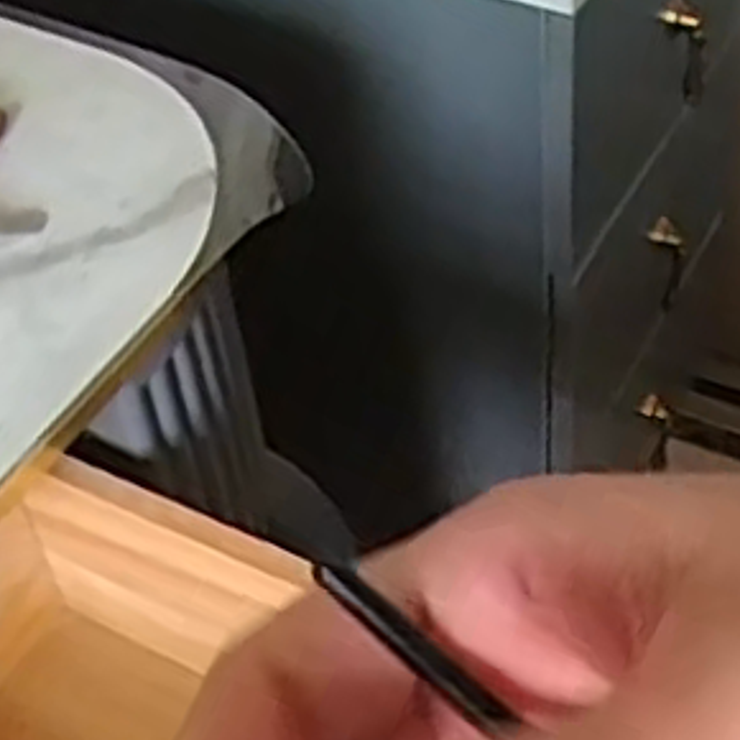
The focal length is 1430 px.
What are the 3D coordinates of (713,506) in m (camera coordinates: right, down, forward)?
(0.048, 0.019, 0.197)

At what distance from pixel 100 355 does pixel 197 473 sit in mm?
73

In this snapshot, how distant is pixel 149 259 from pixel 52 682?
143 millimetres

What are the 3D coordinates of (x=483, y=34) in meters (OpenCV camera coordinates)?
(0.051, -0.150, 0.630)

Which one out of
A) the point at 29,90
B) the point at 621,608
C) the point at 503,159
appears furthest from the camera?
the point at 503,159

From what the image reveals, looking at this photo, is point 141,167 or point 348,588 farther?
point 141,167

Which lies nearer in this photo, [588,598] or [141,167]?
[588,598]

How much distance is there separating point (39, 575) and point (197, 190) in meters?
0.131

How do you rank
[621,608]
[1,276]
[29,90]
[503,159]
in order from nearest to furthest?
[621,608] → [1,276] → [29,90] → [503,159]

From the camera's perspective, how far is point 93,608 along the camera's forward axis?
0.477 m

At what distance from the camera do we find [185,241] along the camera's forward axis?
0.426m

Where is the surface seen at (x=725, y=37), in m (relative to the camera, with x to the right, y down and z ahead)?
(0.256, -0.240, 0.998)

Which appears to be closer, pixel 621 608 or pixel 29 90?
pixel 621 608

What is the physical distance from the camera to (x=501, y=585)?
0.645 ft

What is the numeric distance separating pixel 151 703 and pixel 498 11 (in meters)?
0.325

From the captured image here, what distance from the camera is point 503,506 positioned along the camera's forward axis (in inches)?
8.04

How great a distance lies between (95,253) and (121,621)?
0.400ft

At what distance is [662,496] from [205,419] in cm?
27.9

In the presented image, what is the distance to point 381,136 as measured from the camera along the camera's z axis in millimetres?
742

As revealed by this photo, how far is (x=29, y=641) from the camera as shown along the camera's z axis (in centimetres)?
47.5

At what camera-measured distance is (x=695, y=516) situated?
19.5 centimetres

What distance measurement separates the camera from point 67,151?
457 mm

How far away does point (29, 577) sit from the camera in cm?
46.5
